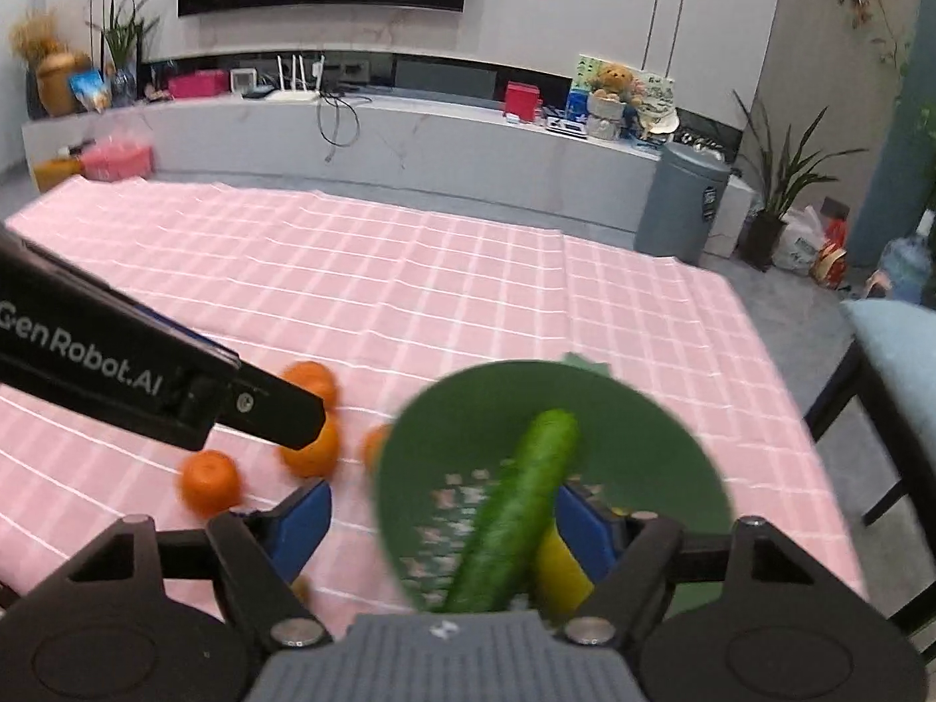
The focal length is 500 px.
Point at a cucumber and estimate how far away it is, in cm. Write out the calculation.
Location: (513, 521)
Opposite edges: (484, 502), (546, 530)
Span in pixels = √((546 − 484)² + (530 − 502)²) = 68 px
Physical span ≈ 3.7 cm
Distance from the camera = focal length × physical span ÷ span in pixels = 500 × 3.7 ÷ 68 = 27.2 cm
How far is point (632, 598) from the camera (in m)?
0.063
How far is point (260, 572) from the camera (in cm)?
7.0
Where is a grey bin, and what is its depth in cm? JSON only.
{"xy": [690, 182], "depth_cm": 135.3}
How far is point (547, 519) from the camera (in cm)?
26.2
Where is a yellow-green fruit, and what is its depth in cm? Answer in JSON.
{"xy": [561, 584], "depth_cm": 23.5}
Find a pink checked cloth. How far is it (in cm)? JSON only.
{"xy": [391, 295], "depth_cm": 48.9}
